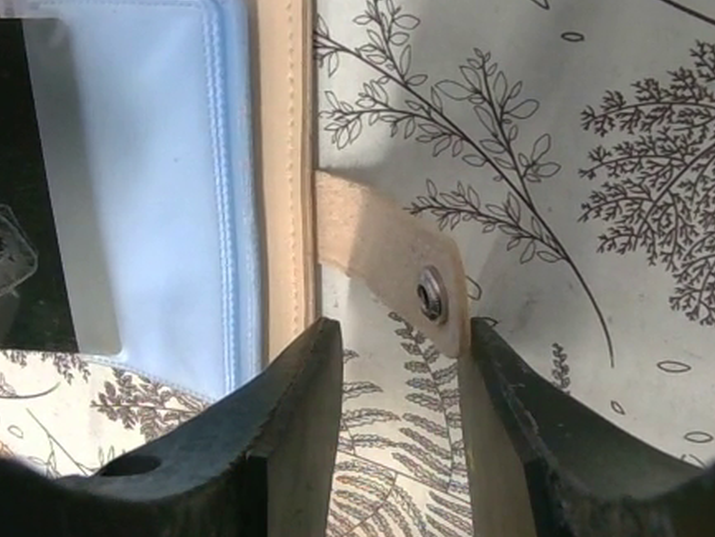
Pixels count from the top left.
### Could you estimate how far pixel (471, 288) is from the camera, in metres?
0.148 m

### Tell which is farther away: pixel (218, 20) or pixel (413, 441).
Pixel (413, 441)

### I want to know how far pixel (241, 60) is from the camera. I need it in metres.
0.145 m

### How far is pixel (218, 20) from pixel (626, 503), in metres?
0.130 m

